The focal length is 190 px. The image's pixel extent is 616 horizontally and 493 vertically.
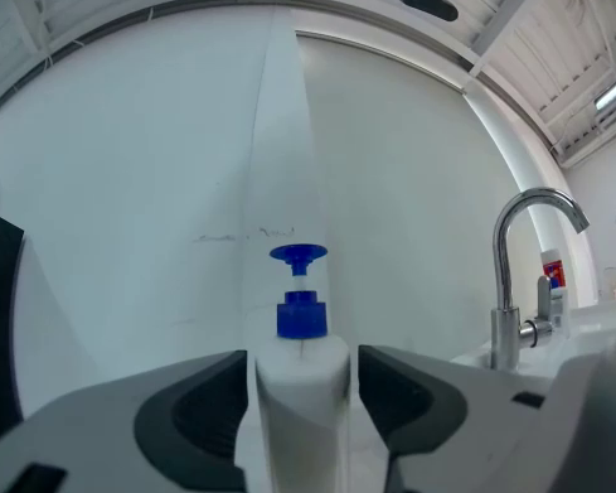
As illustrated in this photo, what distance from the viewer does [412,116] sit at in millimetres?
685

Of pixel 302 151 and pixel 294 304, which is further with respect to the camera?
pixel 302 151

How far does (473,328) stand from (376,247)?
38.5 cm

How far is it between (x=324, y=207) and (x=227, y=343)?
341 millimetres

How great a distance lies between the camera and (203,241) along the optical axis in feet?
0.643

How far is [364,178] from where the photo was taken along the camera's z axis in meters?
0.485

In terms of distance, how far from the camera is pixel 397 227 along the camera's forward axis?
1.492 feet

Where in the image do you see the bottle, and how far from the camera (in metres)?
(302,412), 0.070 metres

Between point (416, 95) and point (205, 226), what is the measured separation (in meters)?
1.230

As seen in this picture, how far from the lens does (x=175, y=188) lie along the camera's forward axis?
209 millimetres

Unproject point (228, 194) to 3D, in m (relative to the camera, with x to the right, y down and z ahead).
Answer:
(-0.097, -0.064, 0.220)

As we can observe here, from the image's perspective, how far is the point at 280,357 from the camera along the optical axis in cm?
8.1

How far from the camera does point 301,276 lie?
0.103 m

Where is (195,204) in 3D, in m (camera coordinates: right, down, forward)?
(-0.134, -0.051, 0.207)

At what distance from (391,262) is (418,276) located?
8.6 cm

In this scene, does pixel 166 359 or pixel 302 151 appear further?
pixel 302 151

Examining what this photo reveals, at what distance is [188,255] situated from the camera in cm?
18.7

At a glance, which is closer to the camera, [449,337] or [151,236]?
[151,236]
